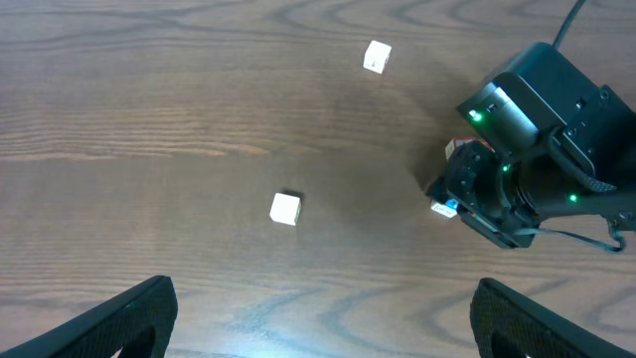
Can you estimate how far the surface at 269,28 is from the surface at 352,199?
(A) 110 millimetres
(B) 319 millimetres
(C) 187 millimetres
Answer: (B) 319 millimetres
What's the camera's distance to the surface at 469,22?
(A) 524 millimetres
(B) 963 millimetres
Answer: (A) 524 millimetres
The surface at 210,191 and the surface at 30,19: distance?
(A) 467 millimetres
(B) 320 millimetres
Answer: (A) 467 millimetres
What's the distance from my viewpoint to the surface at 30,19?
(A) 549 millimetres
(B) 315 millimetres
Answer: (A) 549 millimetres
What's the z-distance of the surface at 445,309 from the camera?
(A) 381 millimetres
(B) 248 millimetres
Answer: (A) 381 millimetres
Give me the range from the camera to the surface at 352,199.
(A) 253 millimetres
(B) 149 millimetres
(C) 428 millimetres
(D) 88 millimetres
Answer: (C) 428 millimetres
